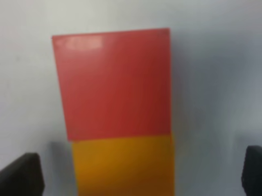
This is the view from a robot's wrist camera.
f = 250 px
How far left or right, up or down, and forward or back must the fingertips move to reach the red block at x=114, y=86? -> 9 mm to the left, 40 mm up, 5 mm back.
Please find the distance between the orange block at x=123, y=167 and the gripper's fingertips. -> 12 mm.
